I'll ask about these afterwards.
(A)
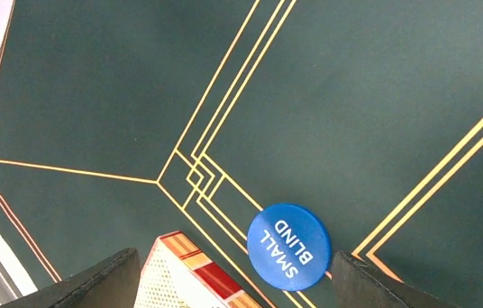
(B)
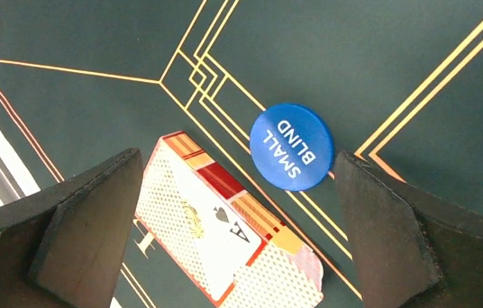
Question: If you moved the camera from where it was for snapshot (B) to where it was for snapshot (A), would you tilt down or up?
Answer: up

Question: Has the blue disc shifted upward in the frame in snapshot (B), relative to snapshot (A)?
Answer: yes

